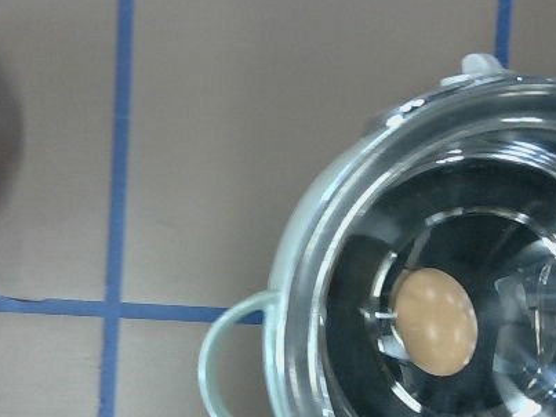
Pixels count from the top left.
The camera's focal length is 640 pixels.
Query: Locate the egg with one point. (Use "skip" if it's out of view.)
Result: (435,321)
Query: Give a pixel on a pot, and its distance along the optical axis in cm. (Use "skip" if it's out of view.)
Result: (312,385), 27.3 centimetres
